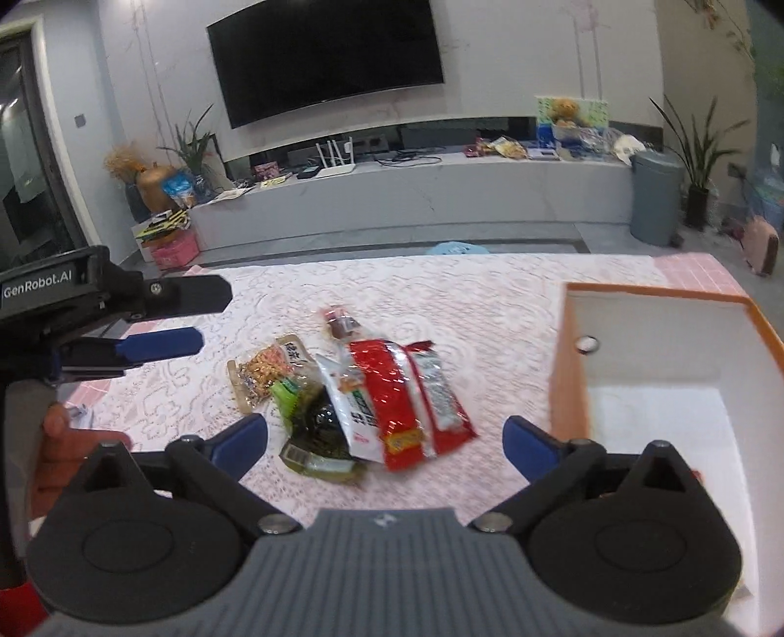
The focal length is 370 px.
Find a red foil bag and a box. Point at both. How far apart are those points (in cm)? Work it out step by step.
Red foil bag: pixel (423, 421), depth ~ 29.9 cm
Box: pixel (684, 368), depth ~ 28.7 cm
Gap across the image ~ 28.0 cm
Depth gap = 29.9 - 28.7 = 1.2 cm
Straight-line distance = sqrt(gap across the image**2 + depth gap**2) = sqrt(28.0**2 + 1.2**2) = 28.0 cm
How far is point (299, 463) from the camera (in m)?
0.309
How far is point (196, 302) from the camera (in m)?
0.158
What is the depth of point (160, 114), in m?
1.761
